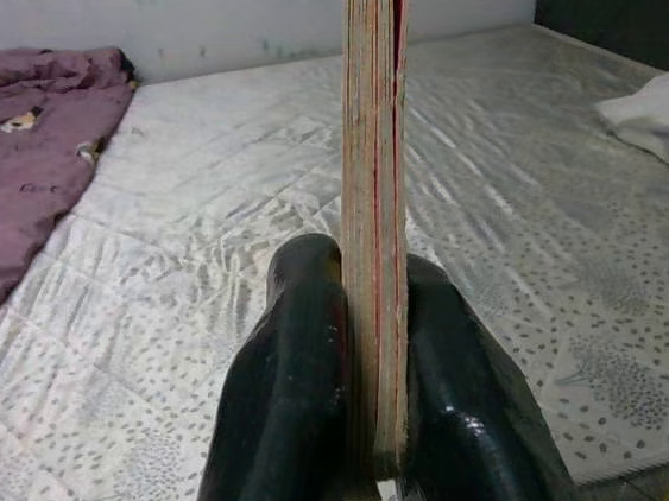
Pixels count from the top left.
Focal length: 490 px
1. From the camera, how far is point [6, 230], in metres? Return JSON.
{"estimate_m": 0.777}
2. Estimate the camera's range to point [557, 99]. Answer in metres. Return JSON.
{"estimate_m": 1.066}
3. Determine whether point [107, 89] is positioned farther from the camera than point [576, 102]. Return JSON.
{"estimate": true}
4. How far is point [576, 102] to point [107, 89], in metres? Return JSON.
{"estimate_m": 1.185}
5. Tell me the distance from the camera to point [93, 283]. Answer in metres. Return JSON.
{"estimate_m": 0.693}
6. What depth does the camera see point [391, 16] at, in metres? Return JSON.
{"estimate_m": 0.075}
